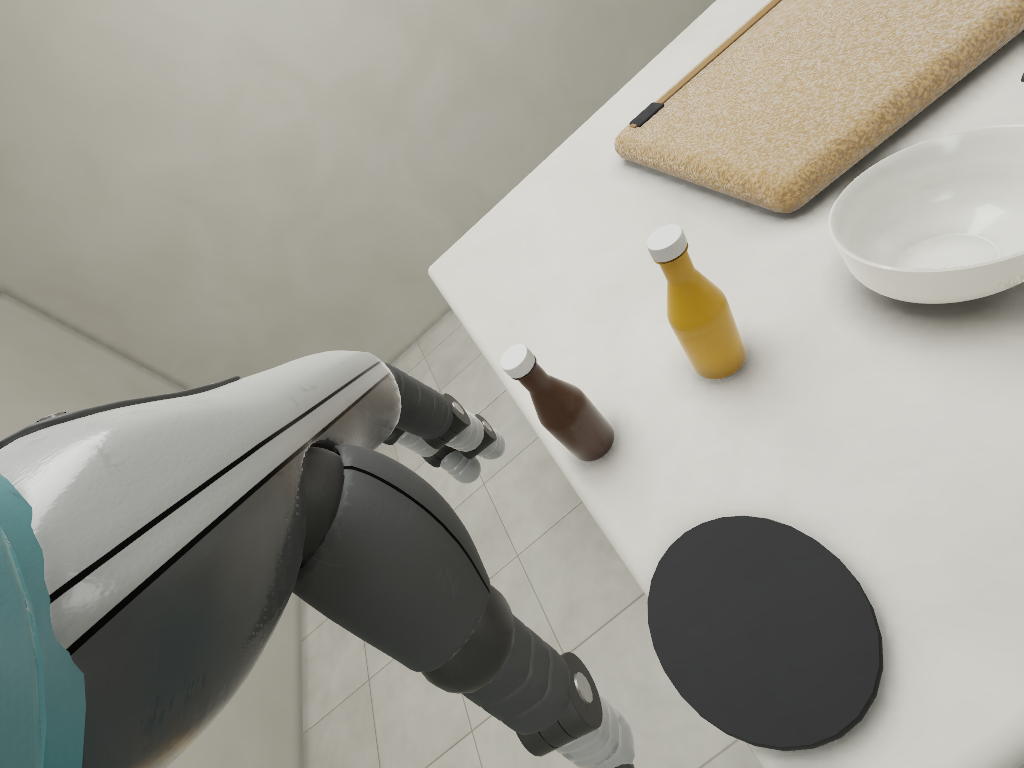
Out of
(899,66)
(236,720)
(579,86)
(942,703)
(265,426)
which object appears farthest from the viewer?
(579,86)

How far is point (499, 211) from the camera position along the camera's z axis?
1.14 meters

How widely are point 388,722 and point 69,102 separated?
90.48 inches

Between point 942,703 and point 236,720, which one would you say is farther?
point 236,720

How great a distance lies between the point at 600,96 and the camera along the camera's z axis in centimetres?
221.6

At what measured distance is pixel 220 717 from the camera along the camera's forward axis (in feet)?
4.37

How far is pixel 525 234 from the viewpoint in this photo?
3.275ft

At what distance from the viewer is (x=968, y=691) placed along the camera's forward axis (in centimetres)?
30.4

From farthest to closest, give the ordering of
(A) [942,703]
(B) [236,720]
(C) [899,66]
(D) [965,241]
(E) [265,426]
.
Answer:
(B) [236,720]
(C) [899,66]
(D) [965,241]
(A) [942,703]
(E) [265,426]

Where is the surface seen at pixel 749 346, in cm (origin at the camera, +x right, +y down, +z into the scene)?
(28.2, -4.5, 53.8)

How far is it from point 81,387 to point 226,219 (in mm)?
856

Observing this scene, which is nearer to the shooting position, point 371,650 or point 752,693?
point 752,693

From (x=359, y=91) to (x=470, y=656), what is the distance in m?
2.24

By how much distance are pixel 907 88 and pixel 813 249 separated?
0.22 m

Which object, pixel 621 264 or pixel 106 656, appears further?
pixel 621 264

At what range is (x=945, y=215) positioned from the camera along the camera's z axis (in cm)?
47.3

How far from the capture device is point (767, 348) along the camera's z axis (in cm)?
52.4

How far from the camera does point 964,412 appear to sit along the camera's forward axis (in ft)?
1.27

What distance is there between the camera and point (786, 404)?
0.48m

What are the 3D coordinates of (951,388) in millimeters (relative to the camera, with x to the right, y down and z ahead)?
(390, 4, 403)

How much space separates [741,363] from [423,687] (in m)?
1.34

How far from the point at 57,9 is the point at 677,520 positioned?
2.32 metres

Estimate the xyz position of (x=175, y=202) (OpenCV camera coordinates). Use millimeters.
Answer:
(-1348, -727, 1817)
